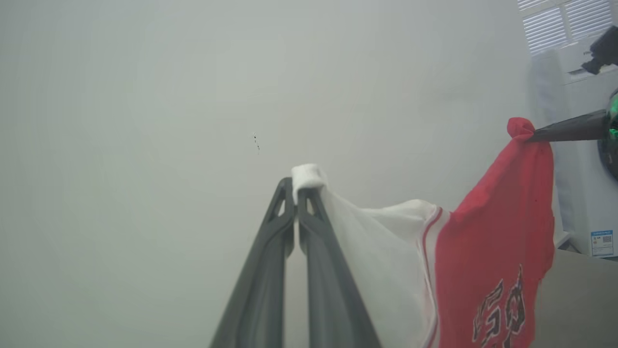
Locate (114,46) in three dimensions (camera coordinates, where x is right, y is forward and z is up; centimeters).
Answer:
(-35.4, 41.4, 21.6)

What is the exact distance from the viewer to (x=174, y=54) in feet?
1.456

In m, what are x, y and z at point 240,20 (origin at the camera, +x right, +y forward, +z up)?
(-0.140, 0.480, 0.298)

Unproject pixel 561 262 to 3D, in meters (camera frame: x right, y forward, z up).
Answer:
(0.621, 0.547, -0.239)

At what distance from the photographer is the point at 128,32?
1.379 feet

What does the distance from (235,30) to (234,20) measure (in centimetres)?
2.2

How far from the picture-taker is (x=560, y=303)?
1.436ft

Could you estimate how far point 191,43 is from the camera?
0.452 m

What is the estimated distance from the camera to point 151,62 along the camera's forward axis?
17.02 inches

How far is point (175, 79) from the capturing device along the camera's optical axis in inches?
17.47

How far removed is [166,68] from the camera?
43.9 centimetres

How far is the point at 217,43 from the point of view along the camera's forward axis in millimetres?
466

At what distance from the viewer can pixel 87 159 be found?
400mm
